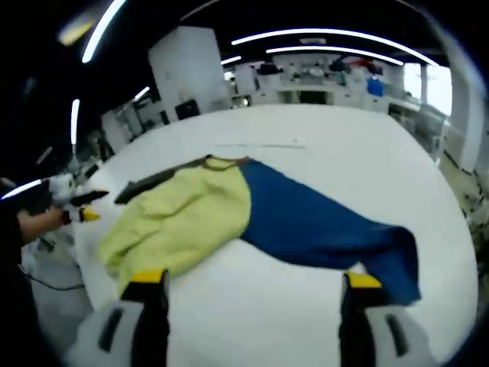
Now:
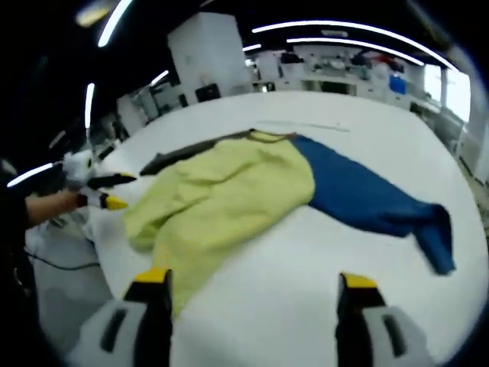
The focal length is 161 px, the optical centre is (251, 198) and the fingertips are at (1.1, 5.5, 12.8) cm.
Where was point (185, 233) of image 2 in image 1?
[137, 265]
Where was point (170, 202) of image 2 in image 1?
[129, 236]
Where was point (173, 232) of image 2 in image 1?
[130, 263]
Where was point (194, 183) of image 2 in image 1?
[149, 217]
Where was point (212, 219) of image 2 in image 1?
[158, 253]
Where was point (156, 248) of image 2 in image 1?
[120, 275]
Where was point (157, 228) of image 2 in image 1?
[121, 258]
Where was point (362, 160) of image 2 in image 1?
[310, 181]
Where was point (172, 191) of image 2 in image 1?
[132, 225]
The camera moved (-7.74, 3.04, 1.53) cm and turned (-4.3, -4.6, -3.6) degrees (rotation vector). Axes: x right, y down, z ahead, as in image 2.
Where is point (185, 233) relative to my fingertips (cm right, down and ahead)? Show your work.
In image 1: (137, 265)
Lens distortion: too large to triangulate
Estimated depth ≈ 18.3 cm
Right of the camera ≈ -8.2 cm
Down from the camera ≈ 4.4 cm
From the fingertips = (right, down, depth) − fingertips = (-8.2, 4.4, 18.3) − (1.1, 5.5, 12.8) = (-9.3, -1.1, 5.5) cm
Between the fingers? no
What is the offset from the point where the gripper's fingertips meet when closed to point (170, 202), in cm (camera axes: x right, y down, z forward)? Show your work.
In image 1: (129, 236)
Lens distortion: too large to triangulate
Estimated depth ≈ 24.5 cm
Right of the camera ≈ -13.7 cm
Down from the camera ≈ 0.8 cm
From the fingertips = (right, down, depth) − fingertips = (-13.7, 0.8, 24.5) − (1.1, 5.5, 12.8) = (-14.8, -4.7, 11.7) cm
Between the fingers? no
